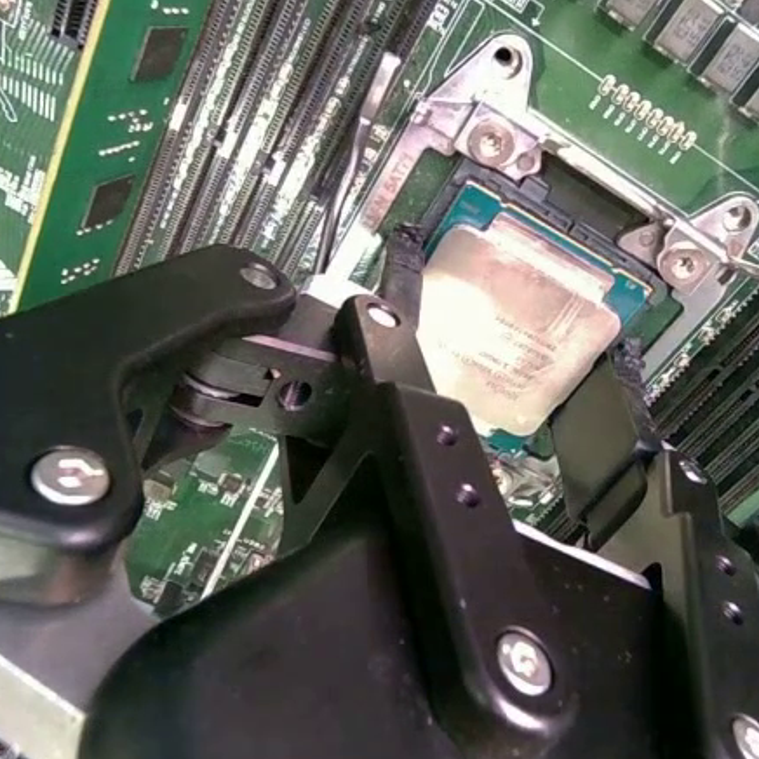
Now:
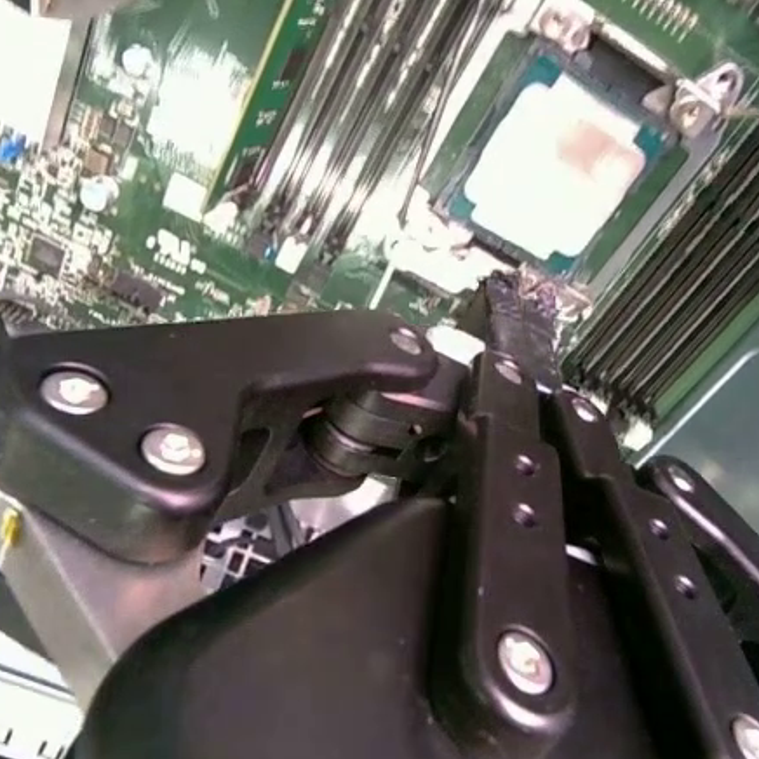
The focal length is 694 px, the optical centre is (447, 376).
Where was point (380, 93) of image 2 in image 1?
[251, 225]
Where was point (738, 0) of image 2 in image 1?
[755, 113]
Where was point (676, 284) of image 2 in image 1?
hidden
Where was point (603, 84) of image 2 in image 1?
[563, 219]
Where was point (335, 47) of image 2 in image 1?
[184, 163]
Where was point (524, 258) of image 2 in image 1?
hidden
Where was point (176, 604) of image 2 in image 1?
on the gripper
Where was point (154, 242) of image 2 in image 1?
out of view
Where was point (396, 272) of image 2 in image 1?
hidden
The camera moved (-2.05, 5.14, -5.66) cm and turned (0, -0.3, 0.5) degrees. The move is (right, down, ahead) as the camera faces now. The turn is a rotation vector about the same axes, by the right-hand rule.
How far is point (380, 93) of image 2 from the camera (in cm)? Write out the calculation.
Same point in image 1: (251, 225)
Lens distortion: small
With the camera's turn undone = (251, 225) rotated by (0, 0.3, -0.5) degrees = (254, 227)
Disparity in y = 227 - 93 = 134 px
Pixels from centre = 227 - 376 = -149 px
Depth = (focal length * move down - pixels from centre * move ahead) / disparity = (694 * 5.14 - (-149) * (-5.66)) / 134 = (3567.16 - 843.34) / 134 = 2723.82 / 134 = 20.3 cm
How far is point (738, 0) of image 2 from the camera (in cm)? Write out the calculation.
Same point in image 1: (755, 113)
Lens distortion: small
With the camera's turn undone = (755, 113) rotated by (0, 0.3, -0.5) degrees = (757, 110)
Disparity in y = 110 - 0 = 110 px
Pixels from centre = 110 - 376 = -266 px
Depth = (focal length * move down - pixels from centre * move ahead) / disparity = (694 * 5.14 - (-266) * (-5.66)) / 110 = (3567.16 - 1505.56) / 110 = 2061.6 / 110 = 18.7 cm
